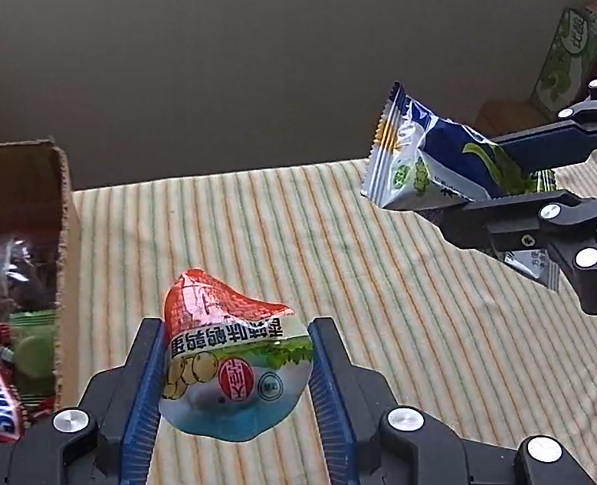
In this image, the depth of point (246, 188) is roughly 30.3 cm.
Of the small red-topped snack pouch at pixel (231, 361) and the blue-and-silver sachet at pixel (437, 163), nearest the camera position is the small red-topped snack pouch.
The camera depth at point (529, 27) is 79.5 cm.
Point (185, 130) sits 75.8 cm from the camera.
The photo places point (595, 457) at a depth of 20.6 cm.
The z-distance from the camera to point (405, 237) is 29.5 cm.
